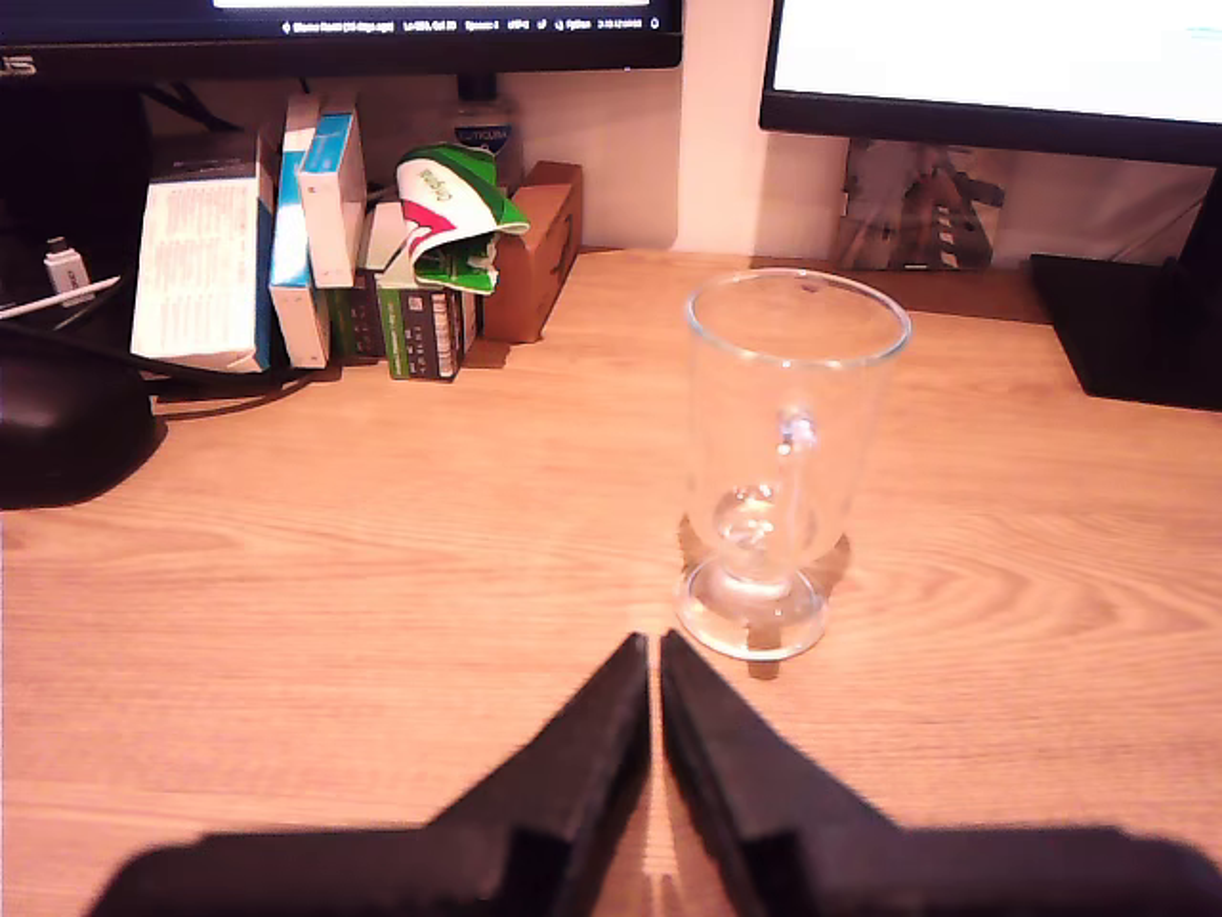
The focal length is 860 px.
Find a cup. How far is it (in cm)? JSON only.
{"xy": [778, 482], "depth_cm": 23.5}
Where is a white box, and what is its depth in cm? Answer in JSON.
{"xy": [333, 170], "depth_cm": 38.1}
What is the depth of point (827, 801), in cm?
8.3
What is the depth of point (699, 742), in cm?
9.5
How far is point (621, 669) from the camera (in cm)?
11.6
